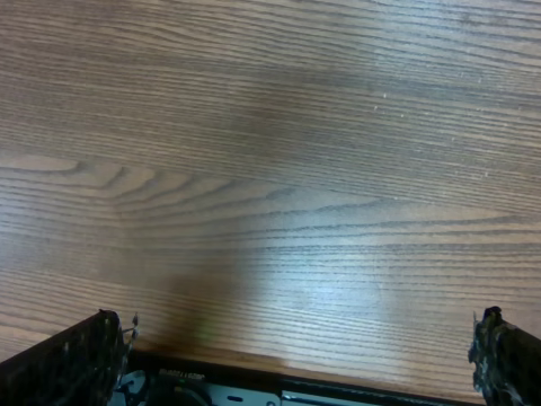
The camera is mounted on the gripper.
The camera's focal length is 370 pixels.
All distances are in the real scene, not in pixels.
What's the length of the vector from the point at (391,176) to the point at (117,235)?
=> The 3D distance between the point at (391,176) and the point at (117,235) comes to 24.8 centimeters.
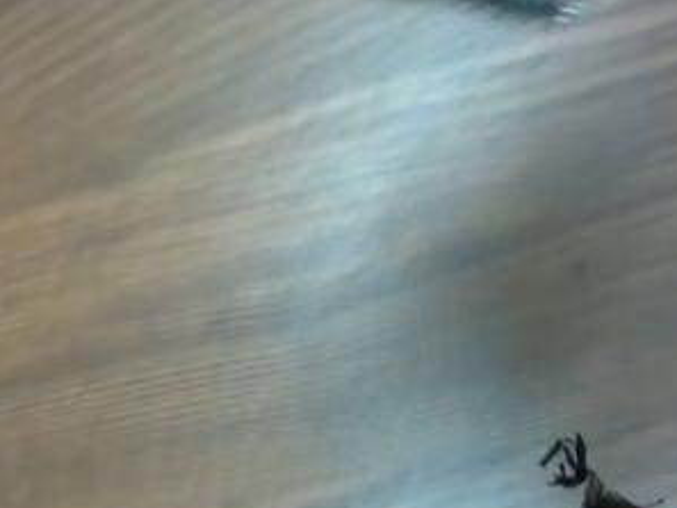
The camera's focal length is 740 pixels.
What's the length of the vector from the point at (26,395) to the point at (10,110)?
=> The 3D distance between the point at (26,395) and the point at (10,110) comes to 14.0 centimeters.
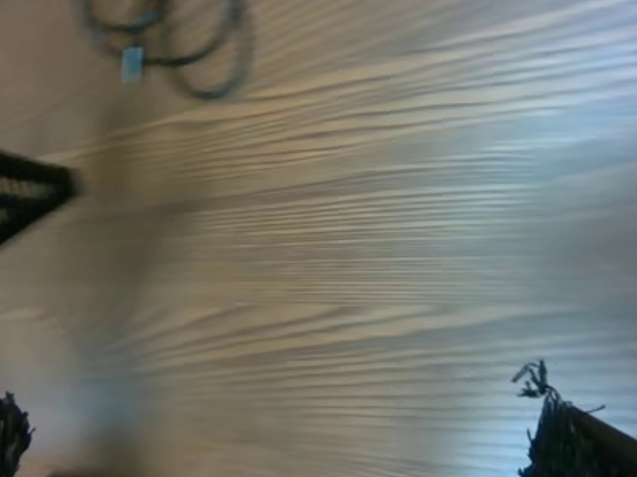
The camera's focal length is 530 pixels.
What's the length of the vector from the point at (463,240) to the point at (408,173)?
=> The 3D distance between the point at (463,240) and the point at (408,173) comes to 5.5 centimeters.
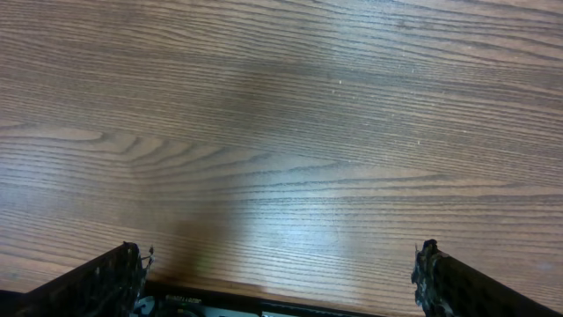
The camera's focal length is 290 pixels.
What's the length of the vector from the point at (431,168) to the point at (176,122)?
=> The 3D distance between the point at (431,168) and the point at (176,122) comes to 26.6 centimeters.
